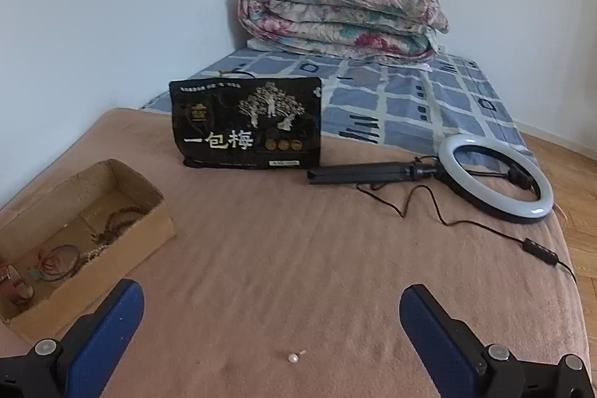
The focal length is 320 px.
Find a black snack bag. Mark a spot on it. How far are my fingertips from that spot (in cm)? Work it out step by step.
Where the fingertips would meet: pixel (271, 277), depth ≈ 12.9 cm
Black snack bag: pixel (227, 122), depth ≈ 48.3 cm
Forward = object depth − fingertip depth = 48.3 − 12.9 = 35.4 cm
Right of the fingertips ≈ -6.5 cm
Down from the fingertips ≈ -14.3 cm
Total distance = √(forward² + right² + down²) = √(35.4² + (-6.5)² + (-14.3)²) = 38.7 cm
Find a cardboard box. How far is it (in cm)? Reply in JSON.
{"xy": [74, 213], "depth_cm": 42.7}
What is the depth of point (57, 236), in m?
0.400
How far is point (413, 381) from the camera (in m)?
0.242
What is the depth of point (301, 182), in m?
0.488
